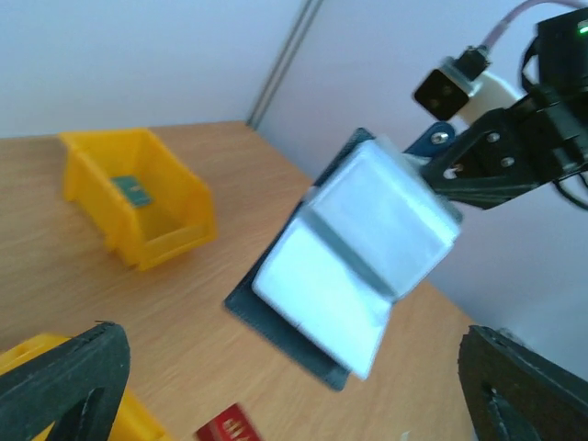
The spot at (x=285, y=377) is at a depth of 40.7 centimeters.
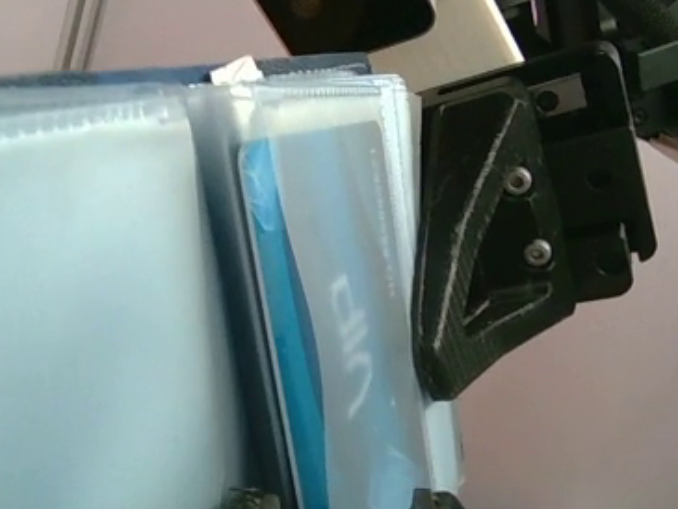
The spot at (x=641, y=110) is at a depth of 27.0 centimeters.
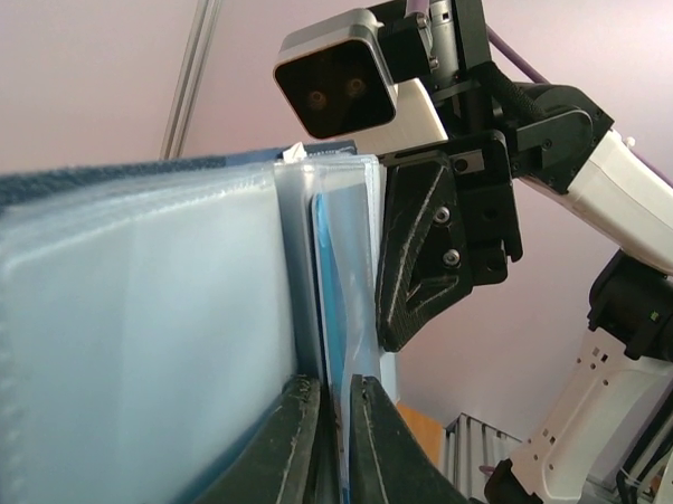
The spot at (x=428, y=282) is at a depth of 19.6 centimeters.
